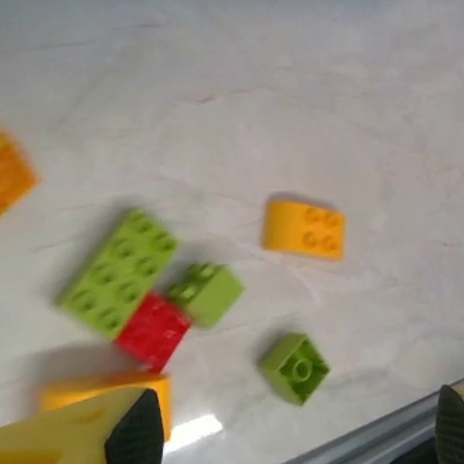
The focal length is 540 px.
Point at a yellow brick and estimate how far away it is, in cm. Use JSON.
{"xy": [297, 227], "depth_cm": 34.5}
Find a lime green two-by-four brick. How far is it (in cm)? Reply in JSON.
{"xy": [103, 299], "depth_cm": 26.6}
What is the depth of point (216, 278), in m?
0.292
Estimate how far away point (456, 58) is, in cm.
49.6
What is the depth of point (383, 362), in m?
0.405
